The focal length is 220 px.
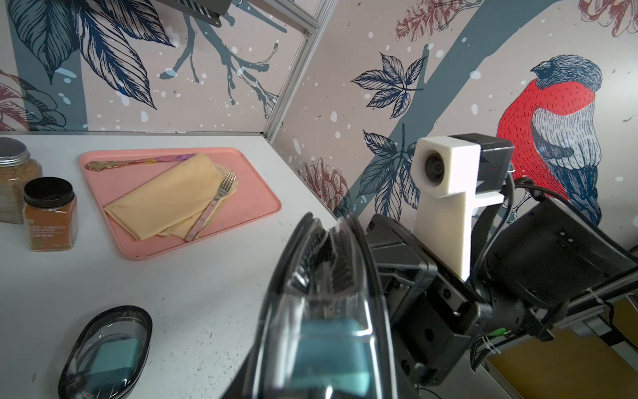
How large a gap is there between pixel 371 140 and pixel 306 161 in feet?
0.94

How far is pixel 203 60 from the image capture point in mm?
620

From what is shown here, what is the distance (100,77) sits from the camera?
0.49 metres

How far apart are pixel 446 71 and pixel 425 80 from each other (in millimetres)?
52

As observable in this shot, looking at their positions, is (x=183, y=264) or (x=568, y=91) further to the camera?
(x=568, y=91)

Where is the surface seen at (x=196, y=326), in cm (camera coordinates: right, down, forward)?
(-19.8, 20.2, 36.7)

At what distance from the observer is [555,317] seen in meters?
0.18

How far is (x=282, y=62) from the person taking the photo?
798 millimetres

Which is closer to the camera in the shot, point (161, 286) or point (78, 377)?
point (78, 377)

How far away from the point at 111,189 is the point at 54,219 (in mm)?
153

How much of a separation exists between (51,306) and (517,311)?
21.11 inches

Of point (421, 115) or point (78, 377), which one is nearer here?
point (78, 377)

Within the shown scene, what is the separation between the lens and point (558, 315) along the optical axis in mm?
184

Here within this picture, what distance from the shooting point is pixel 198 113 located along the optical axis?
709mm

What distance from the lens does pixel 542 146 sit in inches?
20.34

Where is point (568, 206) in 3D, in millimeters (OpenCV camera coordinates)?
(183, 8, 164)

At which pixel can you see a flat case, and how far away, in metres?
(107,352), 0.275 metres

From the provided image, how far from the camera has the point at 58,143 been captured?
45.1 centimetres
